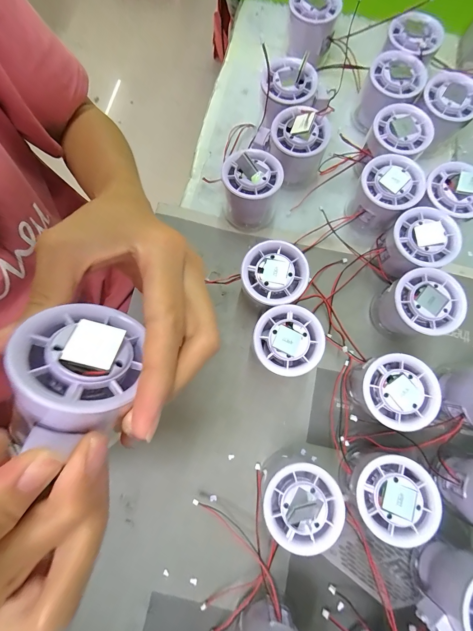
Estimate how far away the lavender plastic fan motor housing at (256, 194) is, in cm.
28.3
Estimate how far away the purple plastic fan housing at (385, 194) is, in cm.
28.3
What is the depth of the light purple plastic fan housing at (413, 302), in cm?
25.8
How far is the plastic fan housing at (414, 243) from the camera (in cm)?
27.1
